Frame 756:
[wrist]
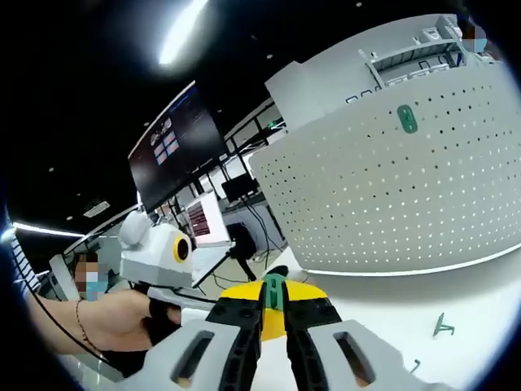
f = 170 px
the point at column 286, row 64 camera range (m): 2.3
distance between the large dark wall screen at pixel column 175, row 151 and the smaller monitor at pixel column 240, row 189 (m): 2.2
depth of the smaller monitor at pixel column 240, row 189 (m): 2.8
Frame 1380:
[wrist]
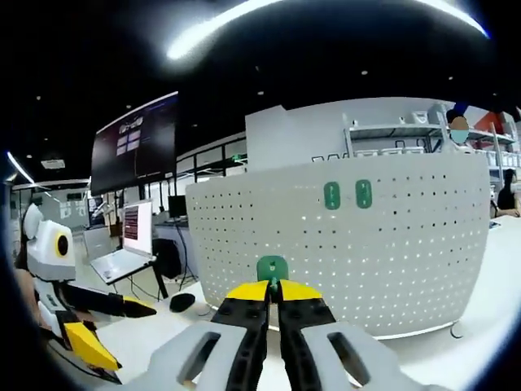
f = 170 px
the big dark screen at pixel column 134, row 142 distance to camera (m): 0.5
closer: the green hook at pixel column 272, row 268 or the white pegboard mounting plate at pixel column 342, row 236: green hook
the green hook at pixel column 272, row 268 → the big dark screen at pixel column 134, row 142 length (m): 0.7
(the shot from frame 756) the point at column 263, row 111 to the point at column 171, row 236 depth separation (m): 3.5
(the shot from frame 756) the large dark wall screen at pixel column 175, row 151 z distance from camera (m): 0.6
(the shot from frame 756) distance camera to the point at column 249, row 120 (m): 4.0
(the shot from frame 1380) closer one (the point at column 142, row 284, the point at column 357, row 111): point at column 142, row 284
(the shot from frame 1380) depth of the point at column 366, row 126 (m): 1.8
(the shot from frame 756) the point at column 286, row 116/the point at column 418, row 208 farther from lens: point at column 286, row 116
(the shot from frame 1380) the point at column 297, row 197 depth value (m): 0.3
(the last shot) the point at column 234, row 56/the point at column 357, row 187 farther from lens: point at column 234, row 56
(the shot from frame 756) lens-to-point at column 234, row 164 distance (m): 5.0
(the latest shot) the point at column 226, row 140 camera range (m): 4.0
